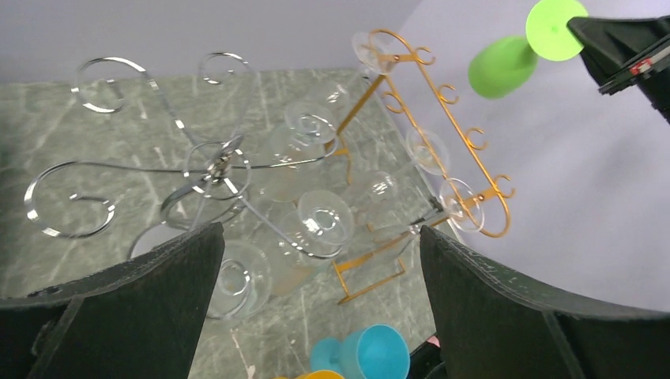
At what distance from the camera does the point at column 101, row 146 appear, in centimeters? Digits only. 56.8
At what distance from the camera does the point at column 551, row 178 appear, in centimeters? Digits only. 72.3
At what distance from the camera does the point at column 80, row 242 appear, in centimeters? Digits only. 49.5
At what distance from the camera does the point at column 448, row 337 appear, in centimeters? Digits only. 11.2
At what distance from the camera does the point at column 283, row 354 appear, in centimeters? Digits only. 55.8
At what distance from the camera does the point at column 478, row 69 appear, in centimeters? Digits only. 51.8
